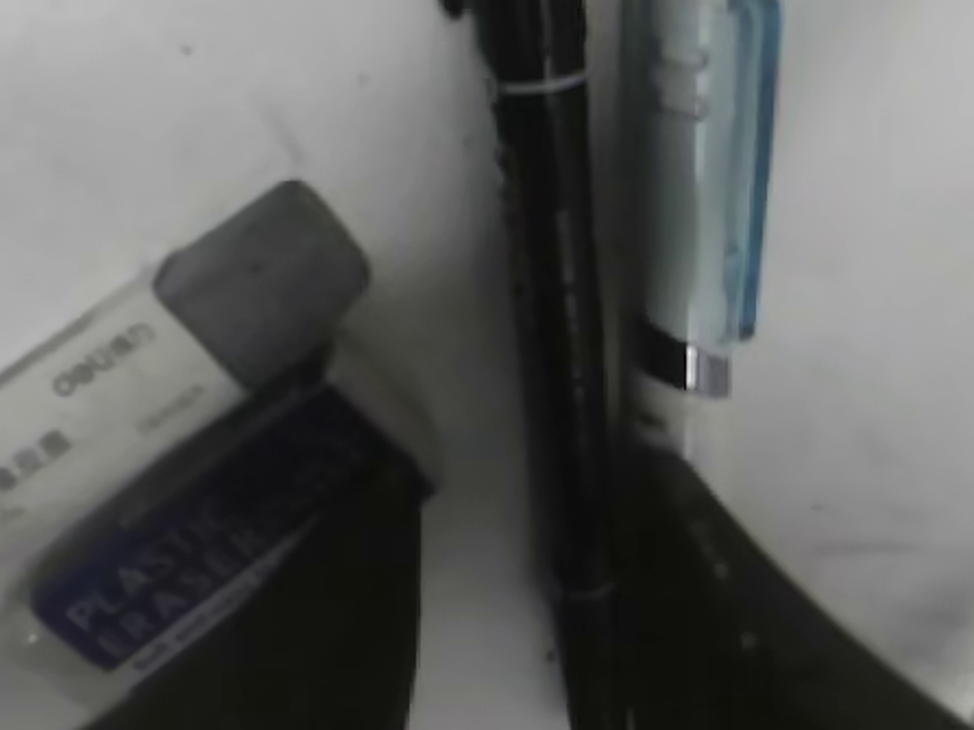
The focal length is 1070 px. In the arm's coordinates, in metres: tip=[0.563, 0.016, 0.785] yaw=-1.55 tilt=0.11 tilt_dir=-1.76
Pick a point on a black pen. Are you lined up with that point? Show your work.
Black pen: at (543, 310)
Spot straight below the gripper: (511, 498)
Offset right in the picture ≈ 0.003 m
Offset up in the picture ≈ 0.029 m
Picture right, in the arm's axes = (cos(yaw), sin(yaw)) = (cos(-1.55), sin(-1.55)) = (0.021, -1.000)
Picture up, in the arm's axes = (-sin(yaw), cos(yaw)) = (1.000, 0.021)
Move = offset right × picture right + offset up × picture up = 0.003 × (0.021, -1.000) + 0.029 × (1.000, 0.021) = (0.029, -0.002) m
New position = tip + move = (0.563, 0.016) + (0.029, -0.002) = (0.592, 0.014) m
Distance to move = √(0.029² + (-0.002)²) = 0.029 m
Lined up (within 0.02 m)? 0.029 ≥ 0.02, so no
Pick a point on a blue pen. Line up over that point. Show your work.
Blue pen: at (696, 179)
Spot straight below the gripper: (511, 498)
Offset right in the picture ≈ 0.019 m
Offset up in the picture ≈ 0.042 m
Picture right, in the arm's axes = (cos(yaw), sin(yaw)) = (cos(-1.55), sin(-1.55)) = (0.021, -1.000)
Picture up, in the arm's axes = (-sin(yaw), cos(yaw)) = (1.000, 0.021)
Move = offset right × picture right + offset up × picture up = 0.019 × (0.021, -1.000) + 0.042 × (1.000, 0.021) = (0.042, -0.018) m
New position = tip + move = (0.563, 0.016) + (0.042, -0.018) = (0.605, -0.002) m
Distance to move = √(0.042² + (-0.018)²) = 0.046 m
Lined up already (within 0.02 m)? 0.046 ≥ 0.02, so no
